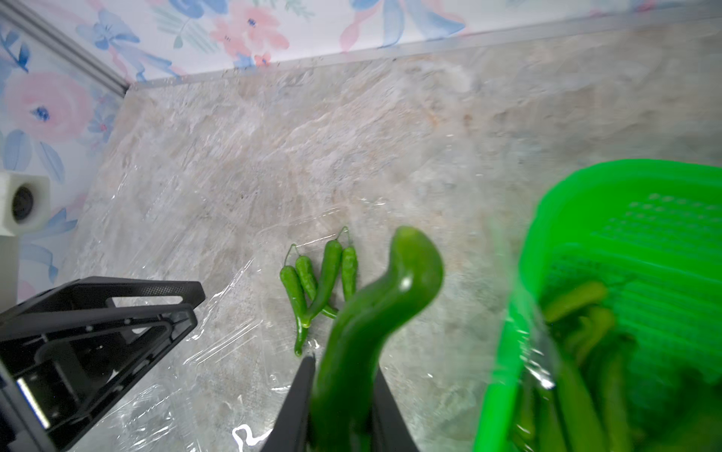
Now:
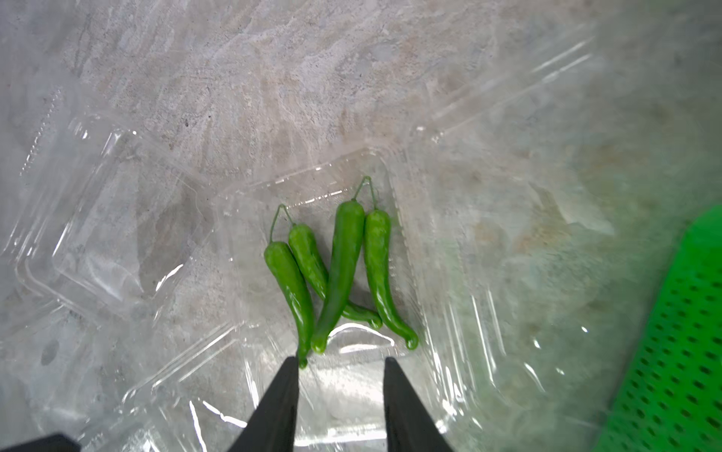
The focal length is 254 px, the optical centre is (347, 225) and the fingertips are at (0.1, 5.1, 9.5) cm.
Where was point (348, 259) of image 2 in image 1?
[330, 275]
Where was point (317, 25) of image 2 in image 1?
[322, 143]
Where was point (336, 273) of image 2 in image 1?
[322, 283]
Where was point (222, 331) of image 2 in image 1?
[246, 331]
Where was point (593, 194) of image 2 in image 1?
[483, 236]
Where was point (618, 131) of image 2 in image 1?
[493, 199]
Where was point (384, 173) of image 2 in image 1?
[356, 224]
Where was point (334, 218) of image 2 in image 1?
[323, 251]
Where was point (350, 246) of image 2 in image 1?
[331, 267]
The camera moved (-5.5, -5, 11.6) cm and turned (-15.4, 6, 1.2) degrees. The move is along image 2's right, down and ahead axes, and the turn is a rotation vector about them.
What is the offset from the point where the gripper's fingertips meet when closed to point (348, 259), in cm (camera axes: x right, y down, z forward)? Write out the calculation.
Same point in image 1: (330, 275)
Lens distortion: small
Corrected for the turn = (330, 275) rotated by (15.4, -6, -1.2) degrees = (304, 207)
Shift in y = 207 - 259 = -52 px
Pixels from centre = 207 - 225 = -18 px
Depth = (focal length * move down - pixels from centre * move ahead) / shift = (254 * (-5) - (-18) * 11.6) / (-52) = (-1270 - (-208.8)) / (-52) = -1061.2 / (-52) = 20.4 cm
Right of the camera ~ 0.1 cm
Down from the camera ~ 2.5 cm
From the fingertips = (right, down, depth) - fingertips = (0.1, 2.5, 20.4) - (0.1, 5.1, 9.5) = (0.0, -2.6, 10.9) cm
Would the fingertips close on that exact spot? no
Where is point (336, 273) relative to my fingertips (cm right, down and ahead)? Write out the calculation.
Same point in image 1: (322, 283)
Lens distortion: small
Corrected for the turn = (322, 283) rotated by (15.4, -6, -1.2) degrees = (296, 215)
Shift in y = 215 - 273 = -58 px
Pixels from centre = 215 - 225 = -10 px
Depth = (focal length * move down - pixels from centre * move ahead) / shift = (254 * (-5) - (-10) * 11.6) / (-58) = (-1270 - (-116)) / (-58) = -1154 / (-58) = 19.9 cm
Right of the camera ~ -0.9 cm
Down from the camera ~ 3.5 cm
From the fingertips = (right, down, depth) - fingertips = (-0.9, 3.5, 19.9) - (0.1, 5.1, 9.5) = (-1.0, -1.6, 10.4) cm
Would the fingertips close on that exact spot? no
